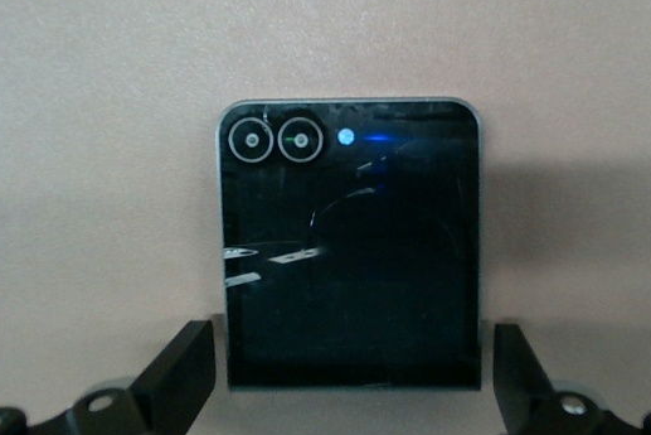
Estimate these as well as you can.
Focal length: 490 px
> What is the current distance between the fingertips and the phone at (351, 246)?
1) 2.1 centimeters
2) 9.1 centimeters
3) 4.3 centimeters
3) 4.3 centimeters
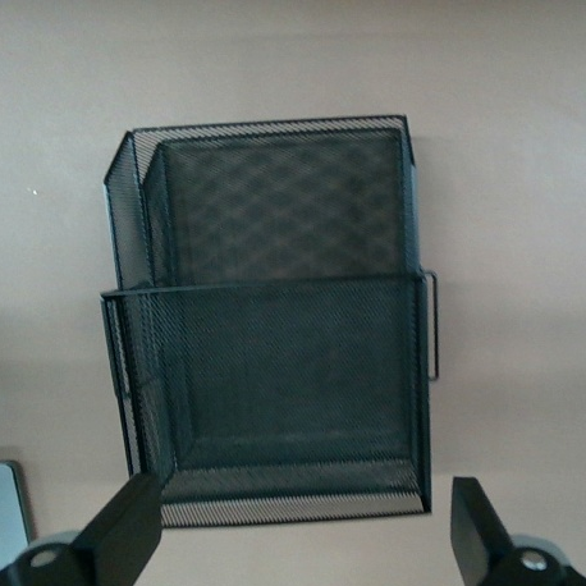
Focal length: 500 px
> What is the current distance between the fingertips and the basket at (278, 321)?
1) 36.7 centimeters
2) 7.3 centimeters
3) 12.5 centimeters
4) 21.4 centimeters
1) 36.7 centimeters
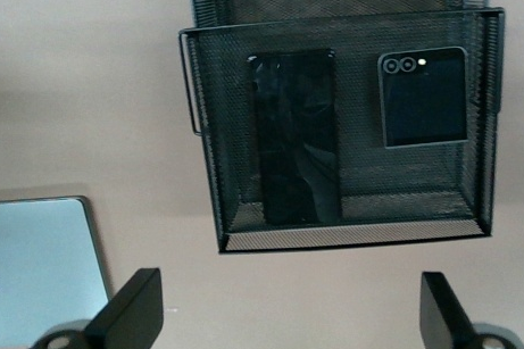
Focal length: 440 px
> What is the current distance between the fingertips and the long black slab phone at (294, 138)?
1) 11.3 centimeters
2) 21.8 centimeters
3) 5.9 centimeters
4) 3.0 centimeters
2) 21.8 centimeters
